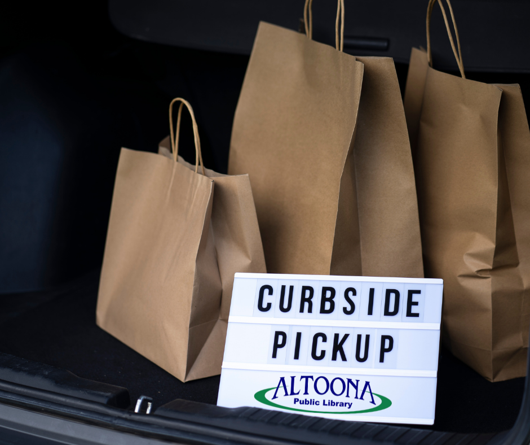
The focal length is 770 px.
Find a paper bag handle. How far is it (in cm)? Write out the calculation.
Location: (178, 131)
Edge pixels: (175, 98), (196, 172)
Span in the image = √((196 - 175)² + (172 - 98)²) = 77 px
Real span ≈ 11.7 cm
Distance = focal length · real span / span in the image = 770 · 11.7 / 77 = 117.0 cm
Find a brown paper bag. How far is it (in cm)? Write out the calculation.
Location: (175, 258)
Edge pixels: (168, 371), (184, 100)
Span in the image = √((184 - 168)² + (371 - 100)²) = 271 px
Real span ≈ 41.6 cm
Distance = focal length · real span / span in the image = 770 · 41.6 / 271 = 118.2 cm
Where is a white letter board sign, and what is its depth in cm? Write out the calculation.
Location: (334, 346)
Edge pixels: (227, 341), (438, 349)
Span in the image = √((438 - 227)² + (349 - 341)²) = 211 px
Real span ≈ 28.6 cm
Distance = focal length · real span / span in the image = 770 · 28.6 / 211 = 104.4 cm
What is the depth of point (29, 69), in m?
1.468
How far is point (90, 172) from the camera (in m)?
1.530
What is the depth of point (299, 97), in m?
1.197
